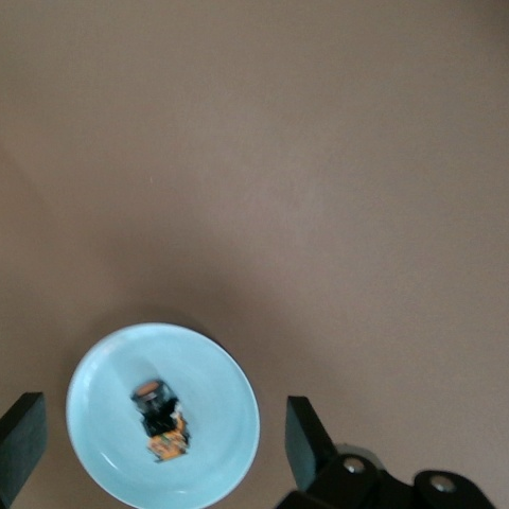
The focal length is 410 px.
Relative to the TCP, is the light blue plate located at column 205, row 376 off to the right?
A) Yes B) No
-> A
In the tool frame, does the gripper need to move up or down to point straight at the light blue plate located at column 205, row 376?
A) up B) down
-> B
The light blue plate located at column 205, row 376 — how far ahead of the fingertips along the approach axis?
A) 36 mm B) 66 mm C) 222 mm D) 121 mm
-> C
